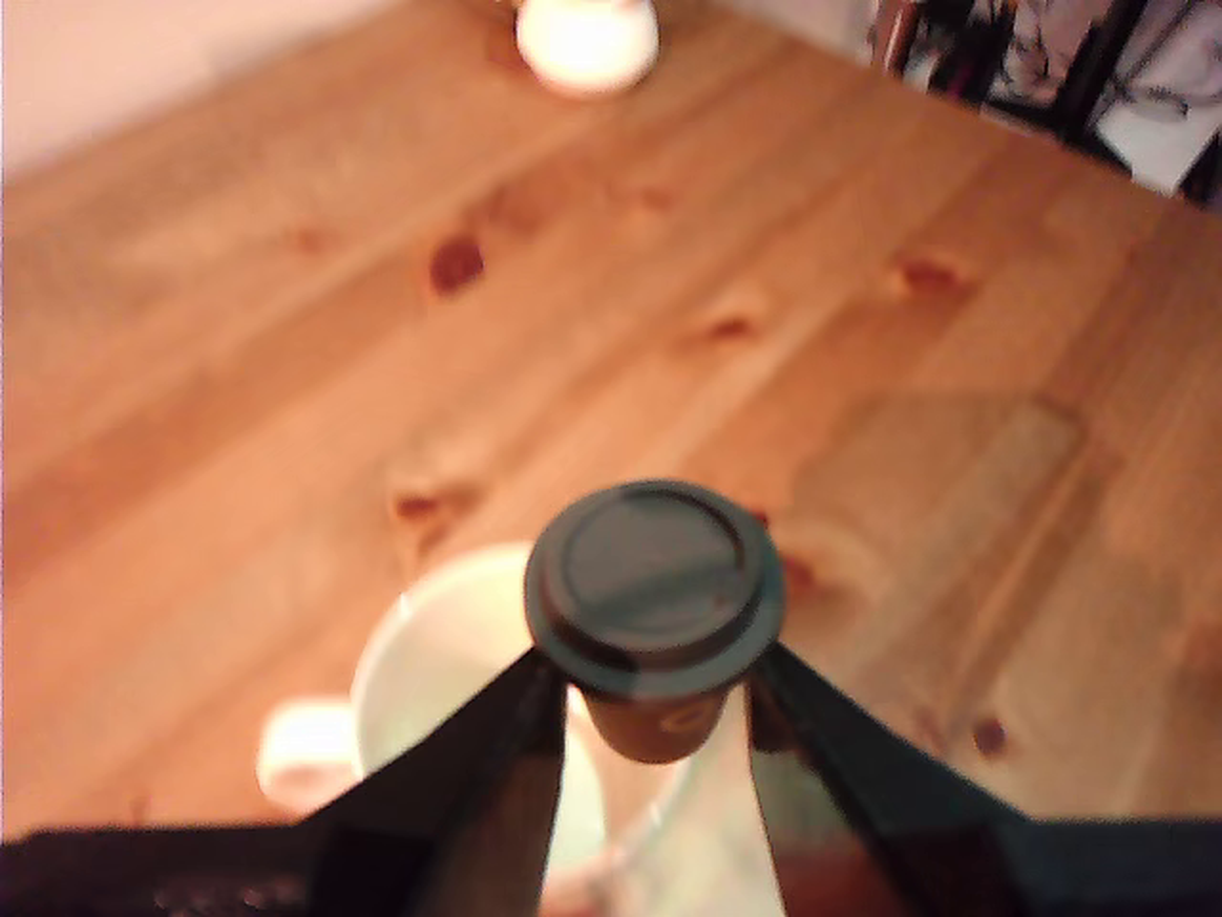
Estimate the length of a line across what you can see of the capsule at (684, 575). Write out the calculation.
Actual size: about 3.3 cm
Edge pixels: (575, 685), (748, 512)
Apparent size = sqrt((748 - 575)^2 + (685 - 512)^2) = 245 px
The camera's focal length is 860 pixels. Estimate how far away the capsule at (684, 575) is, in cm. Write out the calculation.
Depth = focal length * actual size / apparent size = 860 * 3.3 / 245 = 11.6 cm
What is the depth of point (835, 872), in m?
0.083
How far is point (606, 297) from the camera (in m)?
0.418
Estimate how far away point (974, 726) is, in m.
0.294
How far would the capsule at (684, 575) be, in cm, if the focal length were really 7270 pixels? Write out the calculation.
Depth = focal length * actual size / apparent size = 7270 * 3.3 / 245 = 97.9 cm
